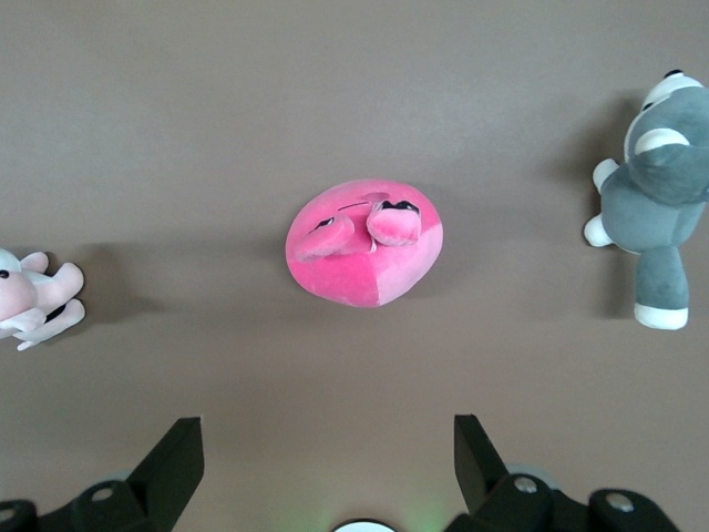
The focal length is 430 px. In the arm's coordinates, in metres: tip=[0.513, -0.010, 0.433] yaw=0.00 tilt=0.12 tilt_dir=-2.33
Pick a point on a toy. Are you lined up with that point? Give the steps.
Toy: at (366, 242)
Where the gripper would land: (366, 269)
Gap right in the picture ≈ 0.000 m
Gap up in the picture ≈ 0.030 m
Picture right, in the arm's axes = (cos(yaw), sin(yaw)) = (cos(0.00), sin(0.00)) = (1.000, 0.000)
Picture up, in the arm's axes = (-sin(yaw), cos(yaw)) = (0.000, 1.000)
Move = gap right · picture right + gap up · picture up = 0.000 · (1.000, 0.000) + 0.030 · (0.000, 1.000) = (0.000, 0.030) m
Goal = tip + move = (0.513, -0.010) + (0.000, 0.030) = (0.513, 0.020) m
Distance to move = √(0.000² + 0.030²) = 0.030 m
Lined up (within 0.02 m)? 0.030 ≥ 0.02, so no
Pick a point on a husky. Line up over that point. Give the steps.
Husky: at (653, 188)
Where the gripper would land: (366, 269)
Gap right in the picture ≈ 0.297 m
Gap up in the picture ≈ 0.079 m
Picture right, in the arm's axes = (cos(yaw), sin(yaw)) = (cos(0.00), sin(0.00)) = (1.000, 0.000)
Picture up, in the arm's axes = (-sin(yaw), cos(yaw)) = (0.000, 1.000)
Move = gap right · picture right + gap up · picture up = 0.297 · (1.000, 0.000) + 0.079 · (0.000, 1.000) = (0.297, 0.079) m
Goal = tip + move = (0.513, -0.010) + (0.297, 0.079) = (0.810, 0.069) m
Distance to move = √(0.297² + 0.079²) = 0.307 m
Lined up to begin with (within 0.02 m)? 0.307 ≥ 0.02, so no
